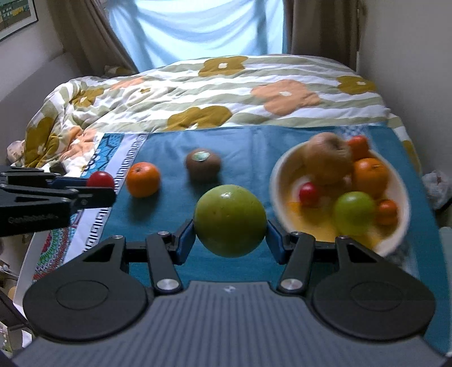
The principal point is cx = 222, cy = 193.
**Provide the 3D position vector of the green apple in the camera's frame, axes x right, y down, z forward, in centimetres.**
(0.1, 2.6, 11.4)

